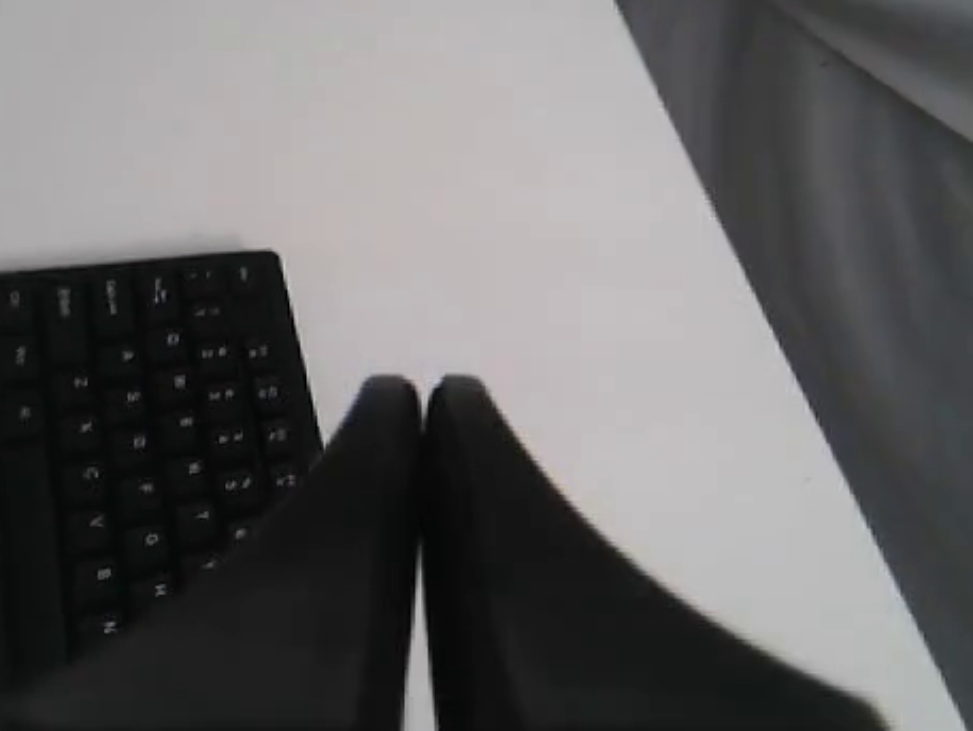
**Question:** Tell me whether the jaws would still fall short of the keyboard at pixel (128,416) once pushed 0.4 m along their axis.
A: Yes
B: No
**Answer:** B

**Question:** sideways move needed to align with the keyboard?
A: 0.110 m to the left
B: 0.110 m to the right
**Answer:** A

